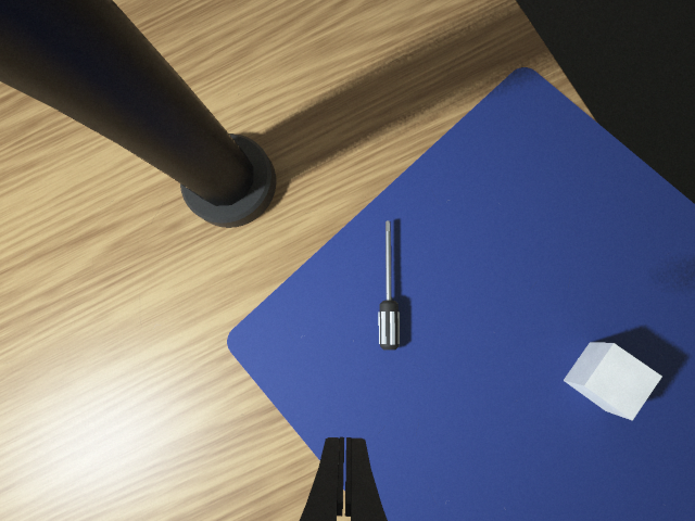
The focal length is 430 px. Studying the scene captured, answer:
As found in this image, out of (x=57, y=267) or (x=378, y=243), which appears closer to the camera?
(x=378, y=243)

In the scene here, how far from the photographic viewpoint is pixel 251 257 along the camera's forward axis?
415 millimetres

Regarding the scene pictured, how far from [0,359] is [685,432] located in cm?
62.1

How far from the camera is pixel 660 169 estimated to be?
1292mm

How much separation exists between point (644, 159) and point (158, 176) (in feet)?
4.618

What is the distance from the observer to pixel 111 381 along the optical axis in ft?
1.337

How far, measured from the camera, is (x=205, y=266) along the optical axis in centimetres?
41.8

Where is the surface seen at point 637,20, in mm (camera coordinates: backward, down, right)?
(-1379, -769, 929)

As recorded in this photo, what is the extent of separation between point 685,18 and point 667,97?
0.911 ft

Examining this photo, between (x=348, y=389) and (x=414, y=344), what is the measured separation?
0.233ft

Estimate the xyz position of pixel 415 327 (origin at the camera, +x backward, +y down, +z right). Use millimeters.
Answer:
(-388, 60, 61)

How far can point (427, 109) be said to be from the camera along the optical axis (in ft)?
1.390

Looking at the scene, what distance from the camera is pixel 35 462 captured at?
401 mm

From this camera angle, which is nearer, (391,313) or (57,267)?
(391,313)

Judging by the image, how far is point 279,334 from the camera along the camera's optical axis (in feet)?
1.307

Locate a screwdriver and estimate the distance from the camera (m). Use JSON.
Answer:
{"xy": [389, 305], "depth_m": 0.376}

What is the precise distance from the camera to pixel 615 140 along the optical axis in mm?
399

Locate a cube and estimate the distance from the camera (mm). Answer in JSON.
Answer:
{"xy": [613, 379], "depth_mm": 328}
